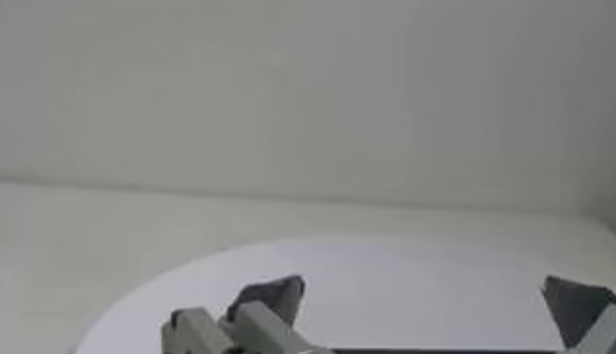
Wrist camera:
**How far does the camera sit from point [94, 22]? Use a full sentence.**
Looking through the camera, point [94, 22] is about 63.0 cm away.

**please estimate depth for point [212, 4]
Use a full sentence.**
By my estimate, point [212, 4] is 61.9 cm from the camera.

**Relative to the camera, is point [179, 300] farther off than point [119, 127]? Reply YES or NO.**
NO

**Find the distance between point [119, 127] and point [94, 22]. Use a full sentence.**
The straight-line distance between point [119, 127] and point [94, 22] is 10.3 cm.

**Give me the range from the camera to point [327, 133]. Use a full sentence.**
Point [327, 133] is at a depth of 64.8 cm.

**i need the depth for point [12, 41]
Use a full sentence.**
Relative to the camera, point [12, 41] sits at a depth of 63.8 cm.

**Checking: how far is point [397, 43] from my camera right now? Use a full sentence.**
The distance from the camera to point [397, 43] is 62.1 cm.

